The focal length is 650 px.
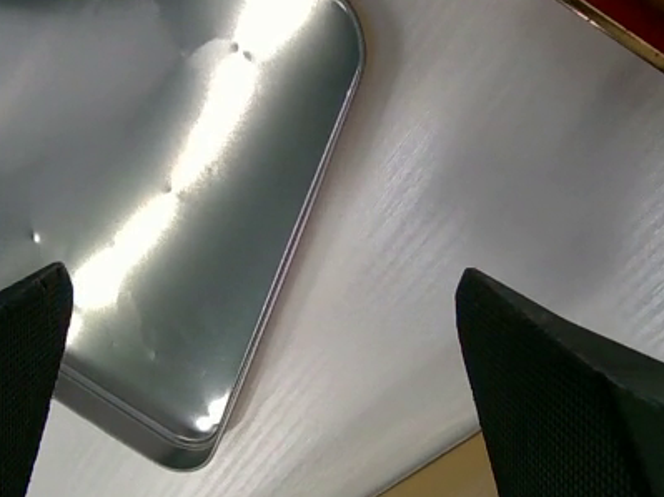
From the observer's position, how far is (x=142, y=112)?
0.208 meters

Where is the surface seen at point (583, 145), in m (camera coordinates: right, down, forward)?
(0.062, -0.026, 0.166)

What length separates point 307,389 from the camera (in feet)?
0.740

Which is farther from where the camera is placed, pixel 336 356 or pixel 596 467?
pixel 336 356

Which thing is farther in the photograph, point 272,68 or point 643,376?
point 272,68

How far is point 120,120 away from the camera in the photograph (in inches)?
8.36

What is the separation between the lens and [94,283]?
0.244 metres

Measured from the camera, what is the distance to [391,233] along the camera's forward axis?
19.3 centimetres

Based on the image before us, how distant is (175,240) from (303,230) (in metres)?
0.049

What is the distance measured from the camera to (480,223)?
0.183 metres

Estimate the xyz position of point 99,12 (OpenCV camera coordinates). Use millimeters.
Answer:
(-75, -76, 200)

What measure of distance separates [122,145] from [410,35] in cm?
10.5

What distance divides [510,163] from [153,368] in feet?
0.501

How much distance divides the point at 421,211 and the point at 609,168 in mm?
49

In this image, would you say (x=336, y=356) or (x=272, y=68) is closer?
(x=272, y=68)

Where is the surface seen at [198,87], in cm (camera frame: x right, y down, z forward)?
(-4.1, -5.0, 19.7)

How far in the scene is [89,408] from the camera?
0.268m

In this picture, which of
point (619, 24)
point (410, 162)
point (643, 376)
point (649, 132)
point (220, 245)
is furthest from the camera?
point (220, 245)

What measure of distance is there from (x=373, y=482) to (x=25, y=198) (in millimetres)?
165

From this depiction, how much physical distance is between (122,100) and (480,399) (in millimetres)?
147

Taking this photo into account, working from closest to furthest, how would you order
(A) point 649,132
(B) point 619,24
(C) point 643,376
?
(C) point 643,376 < (B) point 619,24 < (A) point 649,132

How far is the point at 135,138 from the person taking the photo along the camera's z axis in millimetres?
213

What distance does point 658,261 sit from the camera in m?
0.171
